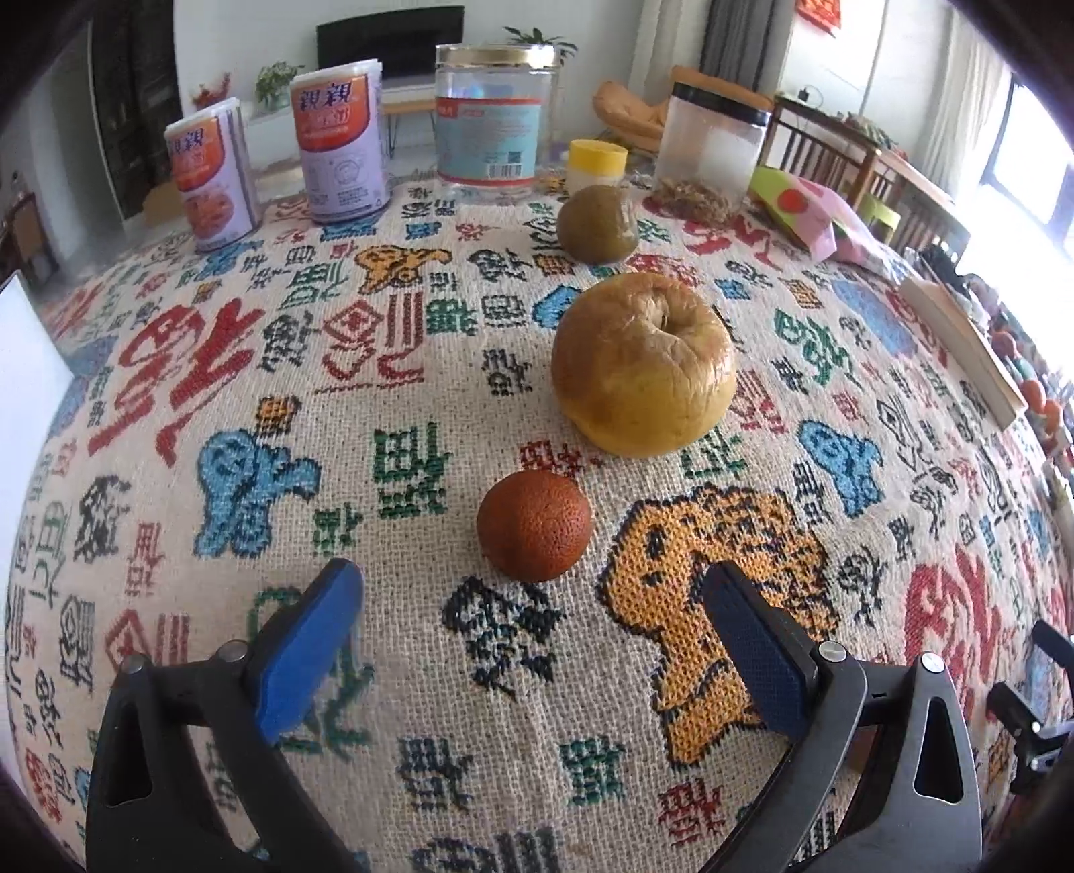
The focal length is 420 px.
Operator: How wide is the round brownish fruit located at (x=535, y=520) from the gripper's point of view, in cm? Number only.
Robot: 3.1
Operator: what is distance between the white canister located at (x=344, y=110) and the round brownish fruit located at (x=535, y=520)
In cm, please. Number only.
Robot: 27.2
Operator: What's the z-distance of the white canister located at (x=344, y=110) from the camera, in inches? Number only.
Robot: 7.1
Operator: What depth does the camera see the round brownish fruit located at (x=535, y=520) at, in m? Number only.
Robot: 0.106
